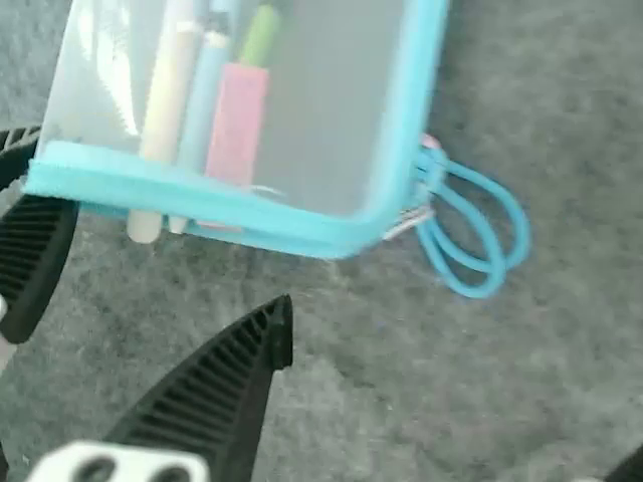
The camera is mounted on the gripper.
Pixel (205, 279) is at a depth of 24 cm.
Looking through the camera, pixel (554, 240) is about 23 cm away.
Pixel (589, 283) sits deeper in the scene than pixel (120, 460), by 17 cm.
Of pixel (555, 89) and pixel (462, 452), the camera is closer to pixel (555, 89).
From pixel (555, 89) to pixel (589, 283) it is 10 cm.
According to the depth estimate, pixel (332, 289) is 24 cm from the camera.
